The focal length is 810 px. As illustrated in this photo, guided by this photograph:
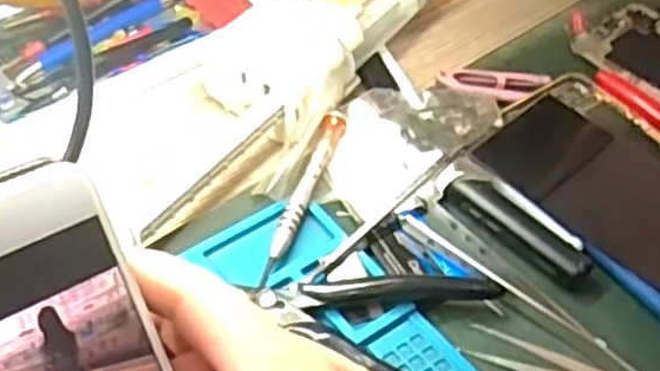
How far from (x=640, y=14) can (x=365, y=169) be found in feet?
0.775

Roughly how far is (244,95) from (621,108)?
211mm

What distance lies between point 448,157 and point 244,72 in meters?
0.115

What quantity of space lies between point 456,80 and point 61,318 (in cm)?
31.4

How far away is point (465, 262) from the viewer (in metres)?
0.391

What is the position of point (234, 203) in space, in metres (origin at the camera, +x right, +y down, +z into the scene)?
(-0.049, 0.010, 0.414)

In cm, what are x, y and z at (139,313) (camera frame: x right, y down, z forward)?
(-5.4, 3.7, 22.7)

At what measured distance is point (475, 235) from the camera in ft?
1.333

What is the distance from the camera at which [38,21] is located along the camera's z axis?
1.638 ft

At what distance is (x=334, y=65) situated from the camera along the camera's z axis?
1.413ft

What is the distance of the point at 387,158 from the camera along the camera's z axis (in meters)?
0.427

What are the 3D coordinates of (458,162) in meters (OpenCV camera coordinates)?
(0.065, -0.011, 0.423)

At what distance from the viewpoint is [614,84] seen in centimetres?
48.5

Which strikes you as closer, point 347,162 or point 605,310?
point 605,310

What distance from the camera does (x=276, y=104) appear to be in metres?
0.426

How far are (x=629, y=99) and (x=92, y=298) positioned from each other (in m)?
0.356

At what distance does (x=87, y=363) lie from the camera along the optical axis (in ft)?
0.713

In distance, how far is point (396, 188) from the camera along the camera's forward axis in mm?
414

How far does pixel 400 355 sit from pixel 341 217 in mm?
82
